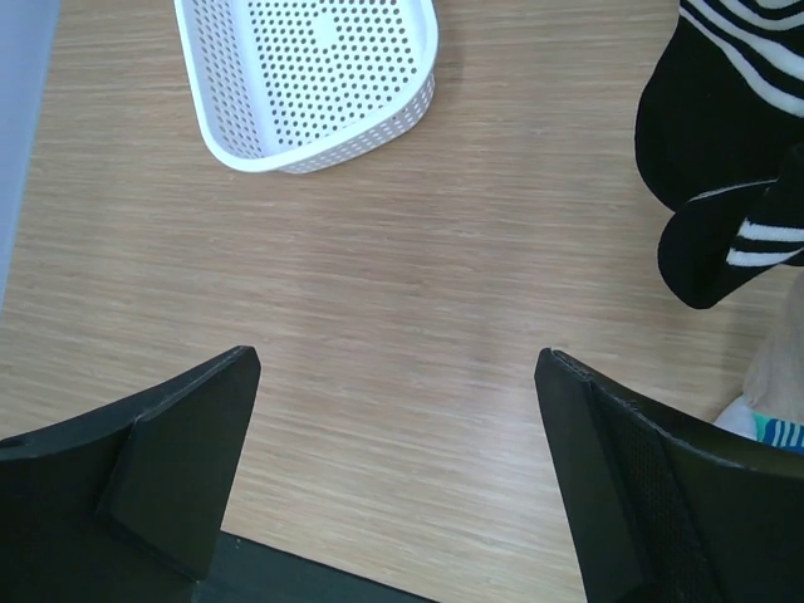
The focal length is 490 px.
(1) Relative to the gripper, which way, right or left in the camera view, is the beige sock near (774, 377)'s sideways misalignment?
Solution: right
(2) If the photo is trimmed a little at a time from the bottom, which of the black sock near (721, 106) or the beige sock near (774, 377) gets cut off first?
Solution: the beige sock
